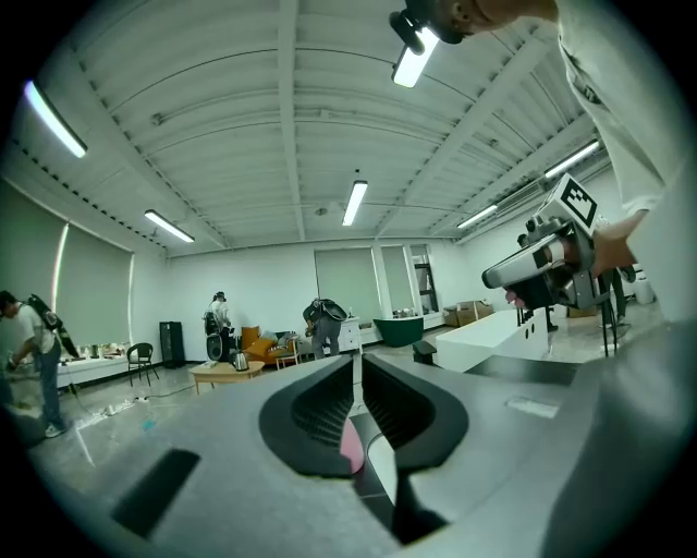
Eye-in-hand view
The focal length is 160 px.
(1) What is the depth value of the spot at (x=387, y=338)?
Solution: approximately 3.518 meters
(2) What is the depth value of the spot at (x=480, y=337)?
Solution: approximately 1.258 meters
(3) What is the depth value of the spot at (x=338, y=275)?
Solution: approximately 4.105 meters
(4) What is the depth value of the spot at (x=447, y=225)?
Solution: approximately 3.841 meters
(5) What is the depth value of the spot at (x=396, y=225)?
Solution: approximately 4.020 meters
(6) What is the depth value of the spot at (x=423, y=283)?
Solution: approximately 4.573 meters
